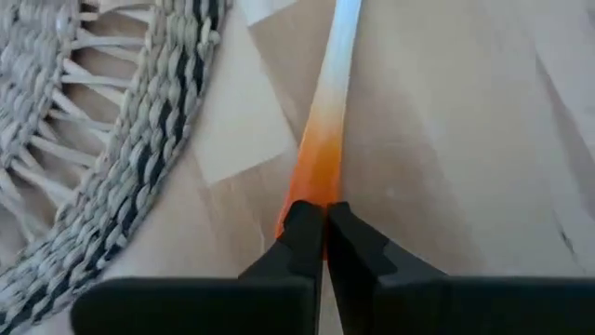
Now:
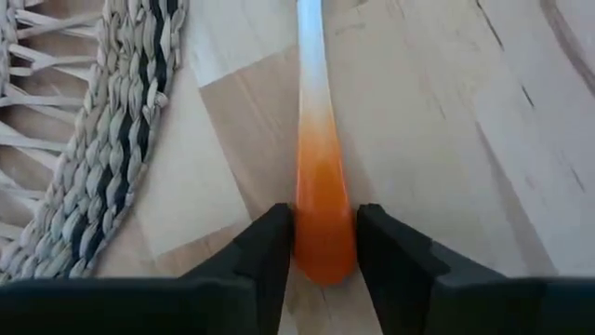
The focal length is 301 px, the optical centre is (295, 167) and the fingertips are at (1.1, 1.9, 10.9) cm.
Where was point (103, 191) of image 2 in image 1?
[163, 123]
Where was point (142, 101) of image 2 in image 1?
[197, 39]
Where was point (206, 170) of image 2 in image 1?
[256, 104]
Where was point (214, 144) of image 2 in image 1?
[262, 79]
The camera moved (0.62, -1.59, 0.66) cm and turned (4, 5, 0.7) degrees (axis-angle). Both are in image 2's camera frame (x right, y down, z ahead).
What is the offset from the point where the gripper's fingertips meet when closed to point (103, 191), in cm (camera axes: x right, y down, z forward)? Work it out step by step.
Match in image 1: (163, 123)
Lens distortion: small
With the camera's turn undone = (163, 123) rotated by (-4, -5, -0.7) degrees = (131, 145)
Shift in y = 145 - 191 = -46 px
Pixels from centre = 145 - 167 = -22 px
Depth = (focal length * move down - pixels from centre * move ahead) / shift = (301 * (-1.59) - (-22) * 0.66) / (-46) = (-478.59 - (-14.52)) / (-46) = -464.07 / (-46) = 10.1 cm
Right of the camera = (x - centre x) * depth / focal length = (103 - 295) * 10.1 / 301 = -6.4 cm
Down from the camera = (y - centre y) * depth / focal length = (191 - 167) * 10.1 / 301 = 0.8 cm
Offset = (right, down, depth) - fingertips = (-6.4, 0.8, 10.1) - (1.1, 1.9, 10.9) = (-7.5, -1.1, -0.8) cm
If I closed now, would that point be between the fingertips? no
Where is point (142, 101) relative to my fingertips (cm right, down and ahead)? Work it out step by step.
Match in image 1: (197, 39)
Lens distortion: small
With the camera's turn undone = (197, 39) rotated by (-4, -5, -0.7) degrees = (169, 61)
Shift in y = 61 - 101 = -40 px
Pixels from centre = 61 - 167 = -106 px
Depth = (focal length * move down - pixels from centre * move ahead) / shift = (301 * (-1.59) - (-106) * 0.66) / (-40) = (-478.59 - (-69.96)) / (-40) = -408.63 / (-40) = 10.2 cm
Right of the camera = (x - centre x) * depth / focal length = (142 - 295) * 10.2 / 301 = -5.2 cm
Down from the camera = (y - centre y) * depth / focal length = (101 - 167) * 10.2 / 301 = -2.2 cm
Offset = (right, down, depth) - fingertips = (-5.2, -2.2, 10.2) - (1.1, 1.9, 10.9) = (-6.3, -4.1, -0.7) cm
If I closed now, would that point be between the fingertips? no
